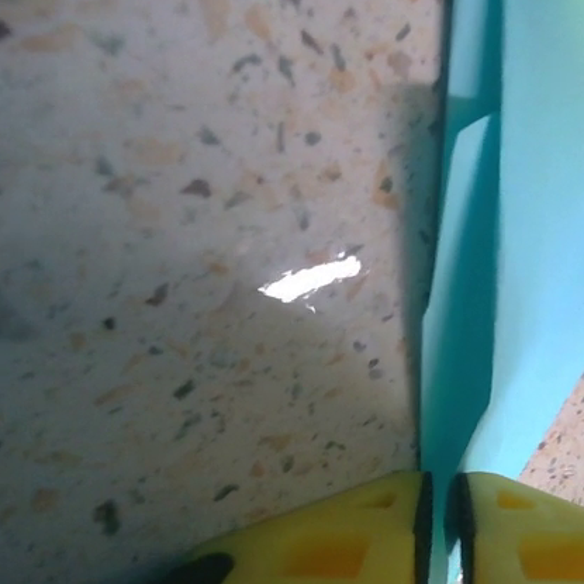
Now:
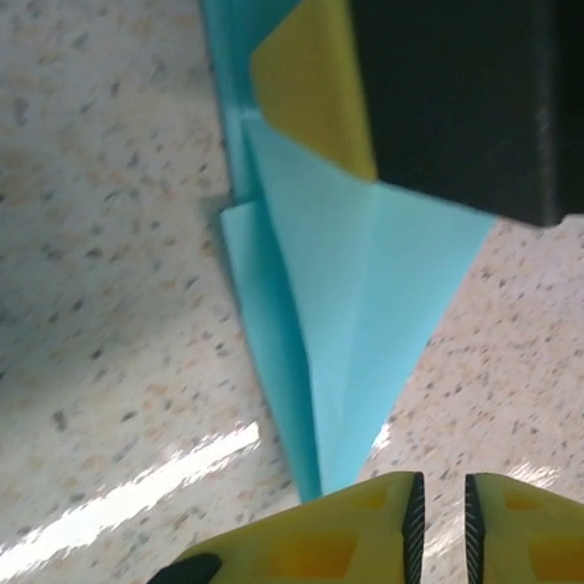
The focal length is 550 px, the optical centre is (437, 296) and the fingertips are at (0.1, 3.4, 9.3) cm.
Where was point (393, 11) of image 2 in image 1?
out of view
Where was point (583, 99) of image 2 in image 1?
out of view
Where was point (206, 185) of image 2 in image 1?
[403, 66]
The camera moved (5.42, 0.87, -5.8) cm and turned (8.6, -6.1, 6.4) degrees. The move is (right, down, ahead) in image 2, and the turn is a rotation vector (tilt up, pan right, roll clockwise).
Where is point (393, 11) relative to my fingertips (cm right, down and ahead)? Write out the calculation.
Match in image 1: out of view, so can't triangulate
Depth by eye: about 8.8 cm
Right of the camera = (x - centre x) * depth / focal length = (393 - 437) * 8.8 / 550 = -0.7 cm
Down from the camera = (y - centre y) * depth / focal length = (11 - 296) * 8.8 / 550 = -4.6 cm
Offset = (right, down, depth) - fingertips = (-0.7, -4.6, 8.8) - (0.1, 3.4, 9.3) = (-0.8, -8.0, -0.5) cm
Between the fingers? no
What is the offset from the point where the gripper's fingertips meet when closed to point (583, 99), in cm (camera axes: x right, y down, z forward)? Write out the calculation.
Match in image 1: out of view, so can't triangulate
Depth by eye: about 9.7 cm
Right of the camera = (x - centre x) * depth / focal length = (583 - 437) * 9.7 / 550 = 2.6 cm
Down from the camera = (y - centre y) * depth / focal length = (99 - 296) * 9.7 / 550 = -3.5 cm
Offset = (right, down, depth) - fingertips = (2.6, -3.5, 9.7) - (0.1, 3.4, 9.3) = (2.5, -6.9, 0.4) cm
Between the fingers? no
